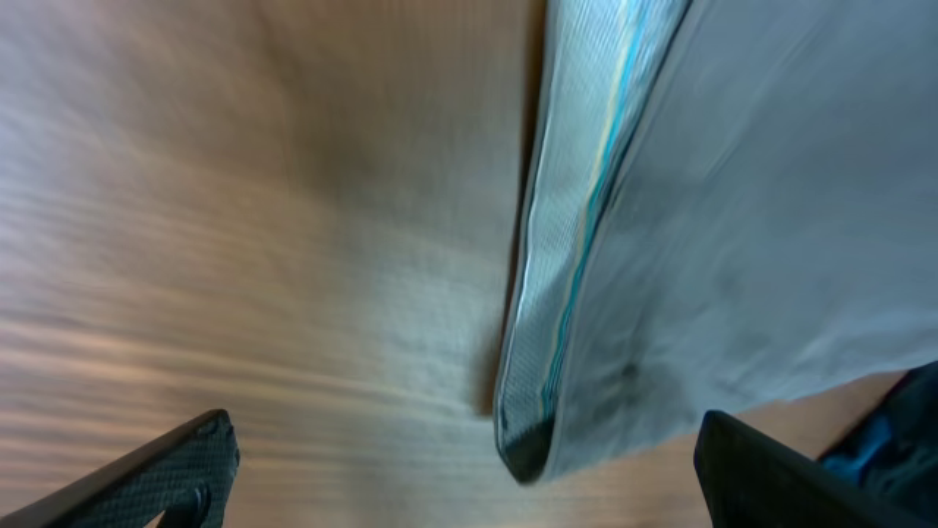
the grey cloth located at (756, 295) lateral side vs the fingertips: right
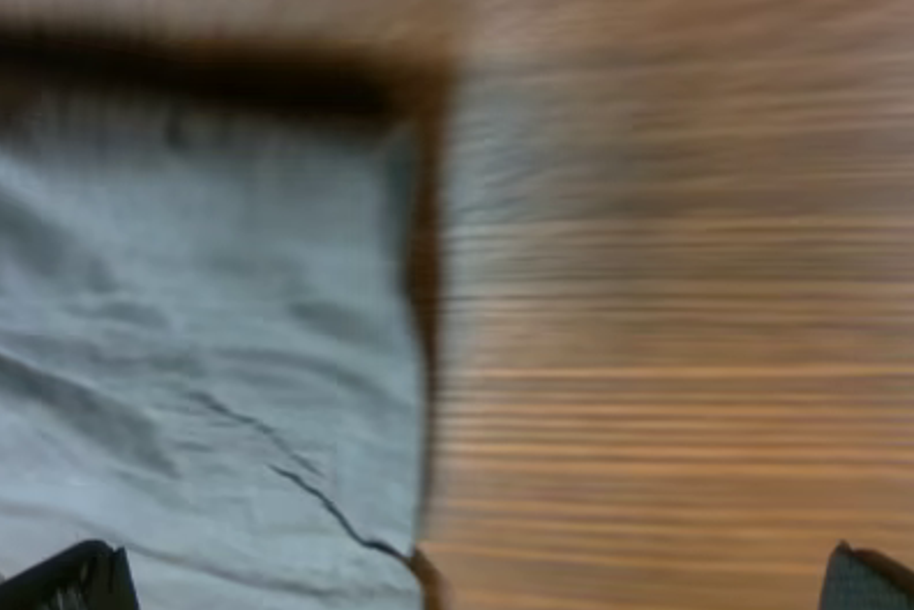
the grey cloth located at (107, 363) lateral side vs the fingertips: left
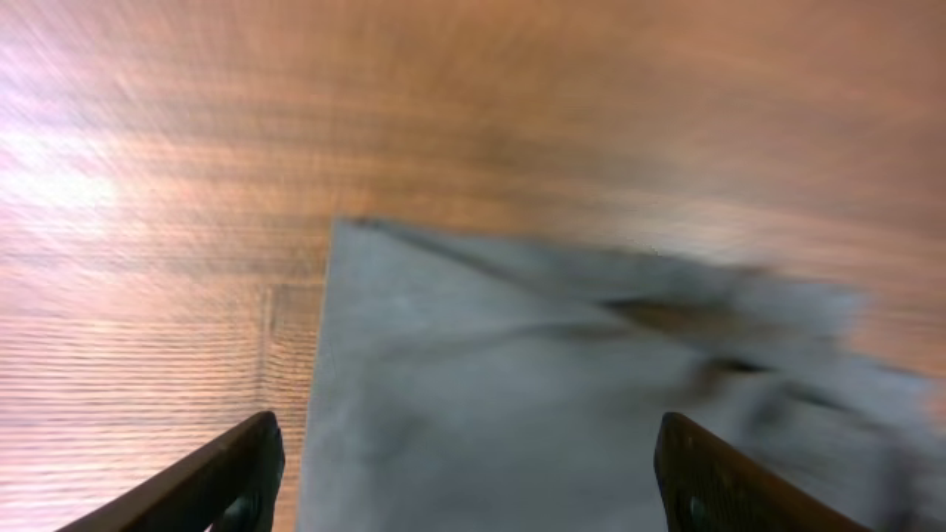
the grey cloth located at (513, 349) lateral side vs the fingertips: right
